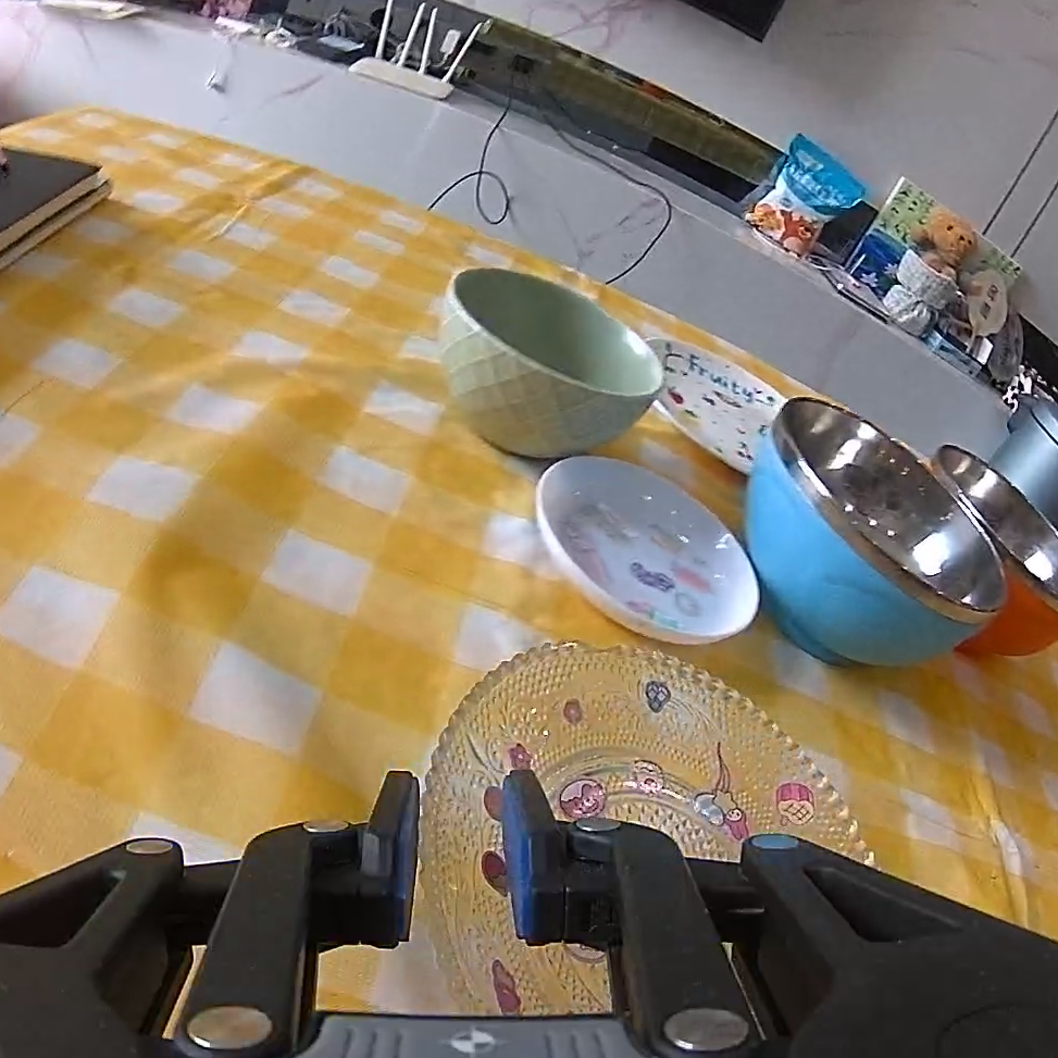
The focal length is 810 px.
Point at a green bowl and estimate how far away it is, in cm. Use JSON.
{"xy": [548, 375], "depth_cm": 28.7}
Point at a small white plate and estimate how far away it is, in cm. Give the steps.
Pixel: (650, 557)
Edge pixels: (542, 476), (745, 628)
Size in pixels = √((745 - 542)² + (628 - 476)²) = 254 px
Real size ≈ 9.8 cm
Depth = focal length · real size / size in pixels = 810 · 9.8 / 254 = 31.3 cm
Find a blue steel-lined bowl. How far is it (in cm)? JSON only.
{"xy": [874, 567], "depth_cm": 26.3}
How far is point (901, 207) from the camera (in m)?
1.479
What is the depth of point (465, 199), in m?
1.430
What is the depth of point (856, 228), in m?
1.568
